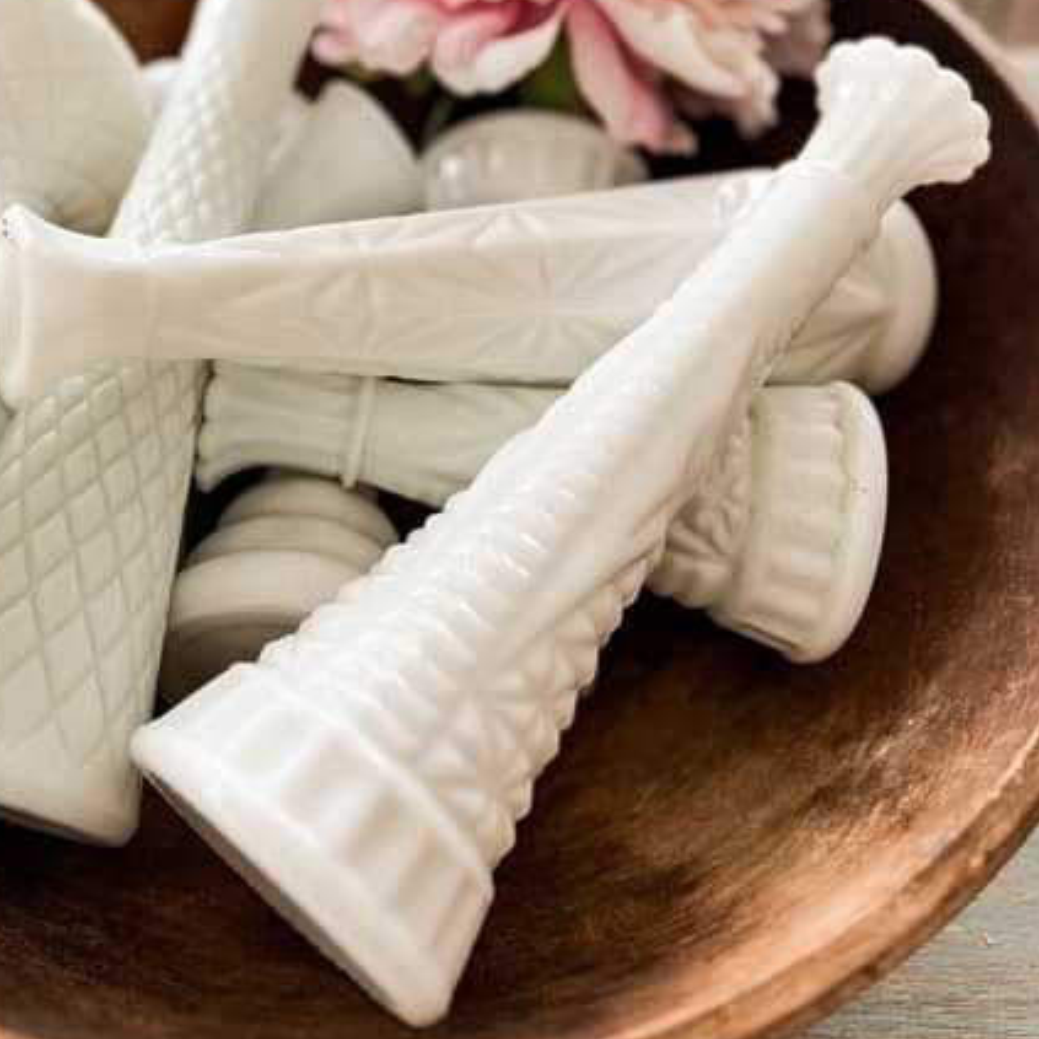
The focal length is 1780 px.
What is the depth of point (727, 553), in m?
0.432
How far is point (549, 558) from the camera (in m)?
0.359
